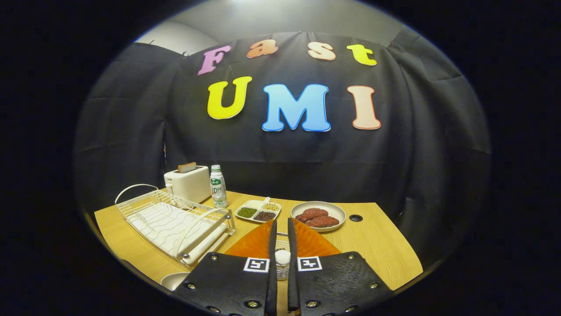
Prompt: How far into the scene is the white toaster at (x=188, y=182), counting from the camera?
Response: 18.7 inches or so.

Prompt: Between the wooden table at (x=377, y=245) and the small bottle at (x=218, y=186), which is further from where the shot was taken?
Response: It's the small bottle.

Prompt: Out of the spot at (x=383, y=249) and the spot at (x=326, y=146), which one is the farther away?
Response: The spot at (x=326, y=146) is the farther one.

Prompt: Looking at this photo, what's the depth of the spot at (x=367, y=171)?
Response: Approximately 26.8 inches.

Prompt: The spot at (x=381, y=174) — depth?
Response: 26.1 inches or so.

Prompt: What is the depth value of the spot at (x=243, y=66)?
Response: Looks like 27.1 inches.

Prompt: What is the direct line distance between the white toaster at (x=188, y=182) and the wooden table at (x=377, y=245)?
Response: I'd say 27.7 inches.

Prompt: How far off is the spot at (x=252, y=144) from whoever took this picture?
Response: About 29.6 inches from the camera.

